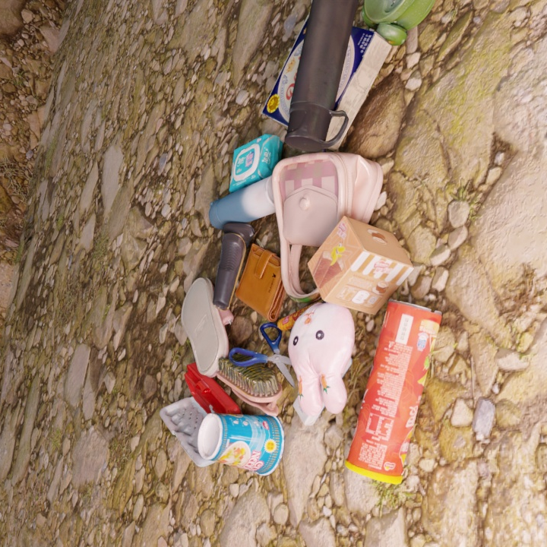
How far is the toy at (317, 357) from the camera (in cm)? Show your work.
Edges: (312, 305), (312, 424)
Real size parallel to the image plane ≈ 16.7 cm
Size in pixels = 424 - 305 = 119 px
Focal length ≈ 700 px
Depth = focal length × real size / size in pixels = 700 × 16.7 / 119 = 98.2 cm
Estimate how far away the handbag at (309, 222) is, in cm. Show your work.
Edges: (313, 152), (313, 299)
Real size parallel to the image plane ≈ 22.8 cm
Size in pixels = 299 - 152 = 147 px
Depth = focal length × real size / size in pixels = 700 × 22.8 / 147 = 108.6 cm
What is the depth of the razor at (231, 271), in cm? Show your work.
Edges: (243, 222), (214, 305)
Real size parallel to the image plane ≈ 16.0 cm
Size in pixels = √((243 - 214)² + (305 - 222)²) = 88 px
Depth = focal length × real size / size in pixels = 700 × 16.0 / 88 = 127.3 cm
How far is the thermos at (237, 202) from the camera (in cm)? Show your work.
Edges: (209, 221), (271, 194)
Real size parallel to the image plane ≈ 12.6 cm
Size in pixels = √((271 - 209)² + (221 - 194)²) = 68 px
Depth = focal length × real size / size in pixels = 700 × 12.6 / 68 = 129.7 cm
